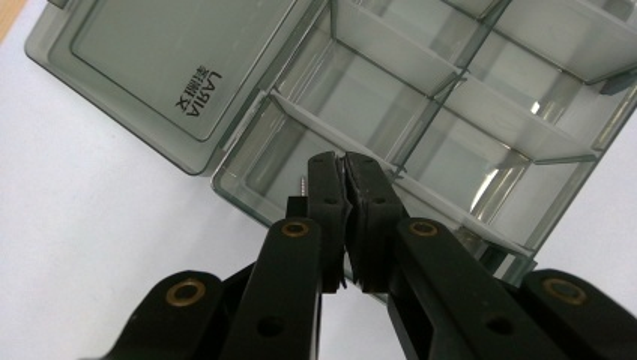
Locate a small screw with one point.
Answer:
[305,183]

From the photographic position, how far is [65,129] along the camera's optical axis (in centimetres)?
18.6

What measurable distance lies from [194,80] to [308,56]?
61 millimetres

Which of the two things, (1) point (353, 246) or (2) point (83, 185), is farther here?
(2) point (83, 185)

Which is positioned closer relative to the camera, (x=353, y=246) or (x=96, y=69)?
(x=353, y=246)

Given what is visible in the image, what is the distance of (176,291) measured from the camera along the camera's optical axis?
60mm

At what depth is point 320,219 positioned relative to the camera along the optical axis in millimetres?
82

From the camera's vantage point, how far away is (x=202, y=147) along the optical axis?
160mm

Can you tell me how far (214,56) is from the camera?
163 mm

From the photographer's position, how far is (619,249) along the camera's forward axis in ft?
0.55

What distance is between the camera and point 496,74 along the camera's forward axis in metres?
0.17

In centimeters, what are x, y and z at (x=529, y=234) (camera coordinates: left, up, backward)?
(-11.1, -2.9, -17.0)

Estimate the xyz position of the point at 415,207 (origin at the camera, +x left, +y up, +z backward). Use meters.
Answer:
(-0.051, -0.015, -0.173)

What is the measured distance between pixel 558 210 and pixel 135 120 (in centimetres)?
20.3

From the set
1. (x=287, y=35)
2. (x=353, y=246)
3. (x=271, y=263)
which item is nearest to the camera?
(x=271, y=263)

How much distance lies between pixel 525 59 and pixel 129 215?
232mm

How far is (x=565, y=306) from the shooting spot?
0.182 feet
